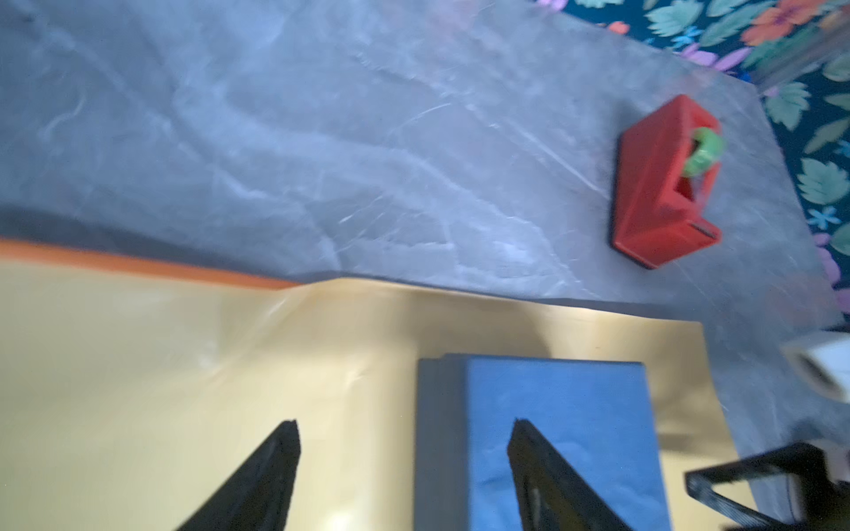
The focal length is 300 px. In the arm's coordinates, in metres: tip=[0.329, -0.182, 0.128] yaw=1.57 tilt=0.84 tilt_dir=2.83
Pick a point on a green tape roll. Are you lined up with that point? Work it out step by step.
Green tape roll: pixel (709, 140)
Going straight down, the gripper lands at: (352, 406)
Error right in the image ~ 0.307 m
Error up in the image ~ 0.207 m
Image right, in the arm's axes = (cos(yaw), sin(yaw)) = (cos(1.57), sin(1.57)) = (0.001, 1.000)
Image up, in the arm's axes = (-sin(yaw), cos(yaw)) = (-1.000, 0.001)
Move = error right * image right + error up * image up = 0.307 * (0.001, 1.000) + 0.207 * (-1.000, 0.001) = (-0.207, 0.307) m
New position = tip + move = (0.329, -0.182) + (-0.207, 0.307) = (0.122, 0.125) m
Length of the move = sqrt((-0.207)**2 + 0.307**2) = 0.370 m
Lined up (within 0.02 m)? 0.370 >= 0.02, so no
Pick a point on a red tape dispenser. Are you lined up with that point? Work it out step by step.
Red tape dispenser: pixel (671, 146)
Going straight down, the gripper lands at: (352, 406)
Error right in the image ~ 0.286 m
Error up in the image ~ 0.210 m
Image right, in the arm's axes = (cos(yaw), sin(yaw)) = (cos(1.57), sin(1.57)) = (0.001, 1.000)
Image up, in the arm's axes = (-sin(yaw), cos(yaw)) = (-1.000, 0.001)
Move = error right * image right + error up * image up = 0.286 * (0.001, 1.000) + 0.210 * (-1.000, 0.001) = (-0.210, 0.286) m
New position = tip + move = (0.329, -0.182) + (-0.210, 0.286) = (0.119, 0.104) m
Length of the move = sqrt((-0.210)**2 + 0.286**2) = 0.355 m
Lined up (within 0.02 m)? 0.355 >= 0.02, so no
